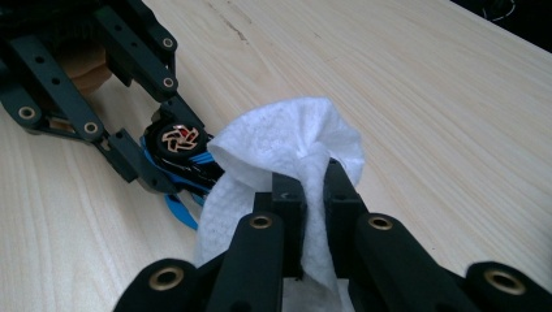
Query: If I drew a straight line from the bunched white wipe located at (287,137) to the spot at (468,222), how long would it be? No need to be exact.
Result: 17 cm
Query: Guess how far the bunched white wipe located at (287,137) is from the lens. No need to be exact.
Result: 10 cm
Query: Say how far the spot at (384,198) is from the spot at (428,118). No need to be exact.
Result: 10 cm
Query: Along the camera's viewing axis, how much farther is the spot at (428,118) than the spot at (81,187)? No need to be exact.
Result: 7 cm
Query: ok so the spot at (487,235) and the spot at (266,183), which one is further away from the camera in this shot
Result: the spot at (487,235)
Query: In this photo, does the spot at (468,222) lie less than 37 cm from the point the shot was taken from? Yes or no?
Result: yes
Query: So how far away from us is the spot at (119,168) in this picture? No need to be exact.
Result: 14 cm
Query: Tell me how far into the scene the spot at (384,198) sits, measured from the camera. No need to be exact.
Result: 20 cm
